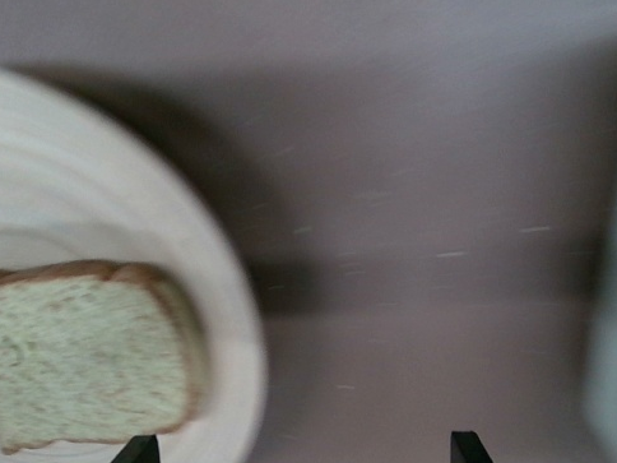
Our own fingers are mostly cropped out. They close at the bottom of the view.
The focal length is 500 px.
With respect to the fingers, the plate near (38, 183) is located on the left.
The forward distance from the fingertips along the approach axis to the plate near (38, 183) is 98 mm.
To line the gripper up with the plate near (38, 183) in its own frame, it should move 141 mm left and 90 mm up.
